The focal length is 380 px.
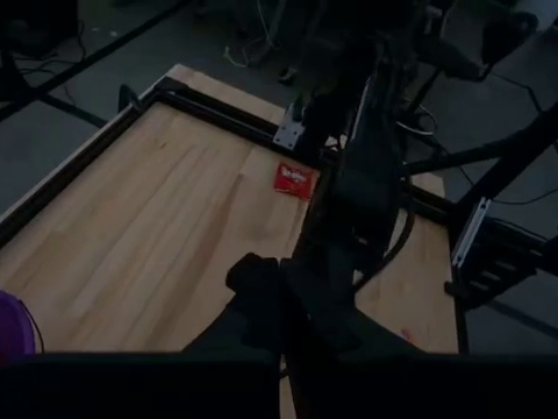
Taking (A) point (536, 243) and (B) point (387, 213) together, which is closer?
(B) point (387, 213)

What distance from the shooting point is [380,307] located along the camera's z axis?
2.199 feet

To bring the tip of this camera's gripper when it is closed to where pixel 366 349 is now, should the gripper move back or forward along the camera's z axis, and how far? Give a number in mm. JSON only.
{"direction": "back", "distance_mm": 51}

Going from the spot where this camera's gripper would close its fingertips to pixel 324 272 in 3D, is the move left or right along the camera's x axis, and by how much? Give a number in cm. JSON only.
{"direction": "right", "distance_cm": 3.8}

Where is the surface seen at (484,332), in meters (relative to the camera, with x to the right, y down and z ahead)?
(0.968, 0.583, 1.853)

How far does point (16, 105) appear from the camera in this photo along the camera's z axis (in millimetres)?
1794

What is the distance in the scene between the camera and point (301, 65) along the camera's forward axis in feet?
9.954

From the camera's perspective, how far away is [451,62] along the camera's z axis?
2572 mm

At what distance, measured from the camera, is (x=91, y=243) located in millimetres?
558

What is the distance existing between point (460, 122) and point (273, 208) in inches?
122.58

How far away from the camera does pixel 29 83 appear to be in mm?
1934

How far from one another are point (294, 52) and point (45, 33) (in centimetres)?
185.5

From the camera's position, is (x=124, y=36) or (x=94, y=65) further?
(x=124, y=36)

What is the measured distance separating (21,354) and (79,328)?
132 millimetres

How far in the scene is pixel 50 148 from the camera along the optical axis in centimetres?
169.2

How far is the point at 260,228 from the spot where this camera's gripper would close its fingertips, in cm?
58.8

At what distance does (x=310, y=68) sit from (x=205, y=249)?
9.167ft

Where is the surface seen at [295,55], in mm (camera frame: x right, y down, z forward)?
(131, -1270, 3131)

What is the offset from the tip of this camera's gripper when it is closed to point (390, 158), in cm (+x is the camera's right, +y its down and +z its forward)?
(11.0, -7.1, 28.0)

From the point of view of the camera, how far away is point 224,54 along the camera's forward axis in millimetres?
2855

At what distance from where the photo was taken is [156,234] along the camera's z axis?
0.611 meters

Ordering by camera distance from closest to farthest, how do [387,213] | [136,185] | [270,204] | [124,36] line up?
1. [387,213]
2. [136,185]
3. [270,204]
4. [124,36]

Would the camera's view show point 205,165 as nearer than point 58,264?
No

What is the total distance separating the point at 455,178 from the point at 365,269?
266.0 cm

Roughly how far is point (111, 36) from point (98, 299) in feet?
8.403

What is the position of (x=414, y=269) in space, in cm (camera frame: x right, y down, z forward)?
(26.5, 11.9, 76.4)

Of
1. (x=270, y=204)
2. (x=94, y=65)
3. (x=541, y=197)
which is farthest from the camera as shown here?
(x=541, y=197)
